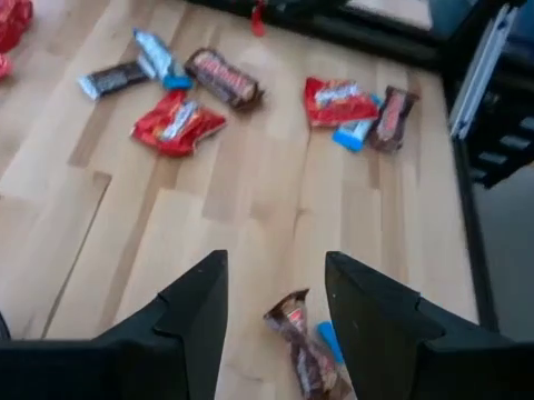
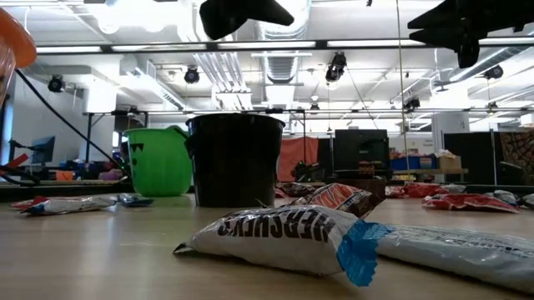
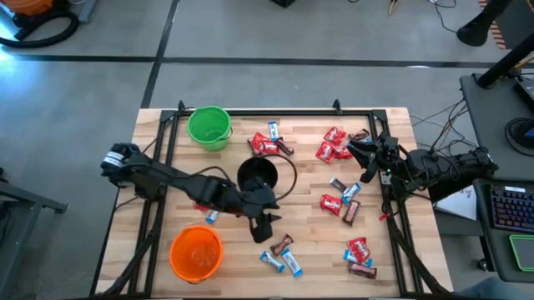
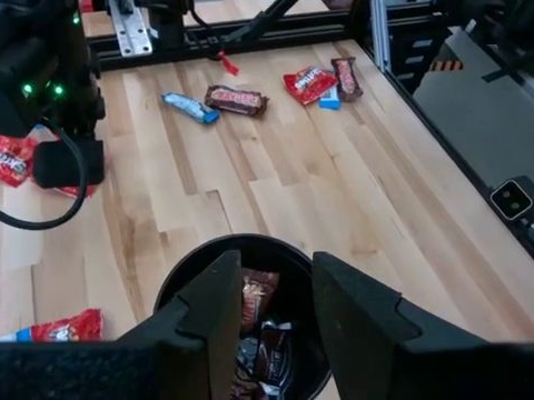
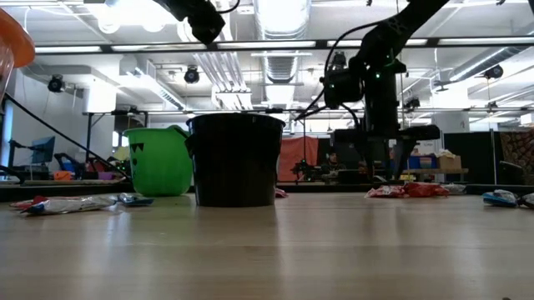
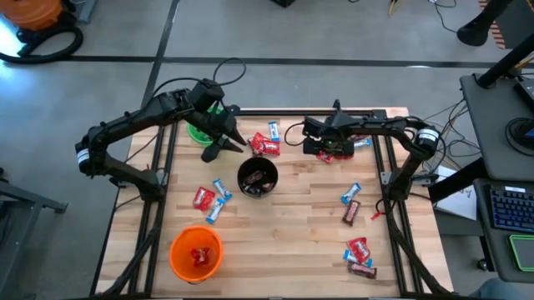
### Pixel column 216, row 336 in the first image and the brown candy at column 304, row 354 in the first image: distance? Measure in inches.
8.4 inches.

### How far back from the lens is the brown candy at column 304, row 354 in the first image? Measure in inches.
10.8 inches.

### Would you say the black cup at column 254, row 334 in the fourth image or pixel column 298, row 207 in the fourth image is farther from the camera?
Pixel column 298, row 207 in the fourth image.

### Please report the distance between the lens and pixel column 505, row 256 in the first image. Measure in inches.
59.2 inches.

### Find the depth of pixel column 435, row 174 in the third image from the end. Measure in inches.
21.6 inches.

